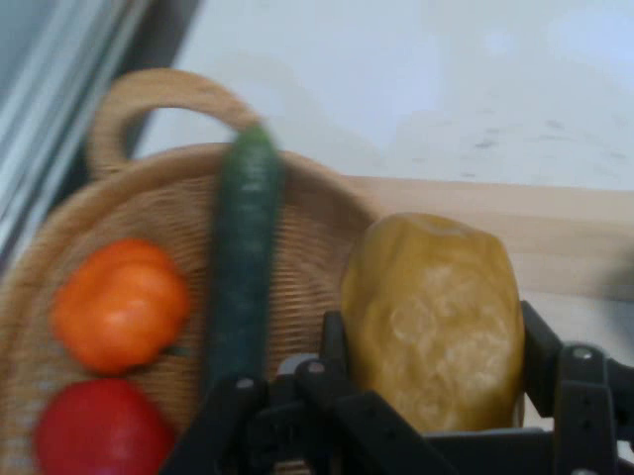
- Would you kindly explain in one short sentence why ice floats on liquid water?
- Ice floats because it is less dense than liquid water.
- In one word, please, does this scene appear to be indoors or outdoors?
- Indoors
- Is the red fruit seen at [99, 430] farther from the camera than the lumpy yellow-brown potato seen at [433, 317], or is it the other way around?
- The red fruit.
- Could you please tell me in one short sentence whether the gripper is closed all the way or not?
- The gripper is not closed all the way, as its fingers are apart around a yellow-brown object.
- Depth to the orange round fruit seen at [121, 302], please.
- Roughly 33.3cm.
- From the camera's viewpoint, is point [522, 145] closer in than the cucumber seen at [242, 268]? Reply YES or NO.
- NO.
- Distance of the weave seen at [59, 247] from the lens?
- Roughly 36.9cm.
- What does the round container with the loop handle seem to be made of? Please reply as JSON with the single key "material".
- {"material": "wicker"}
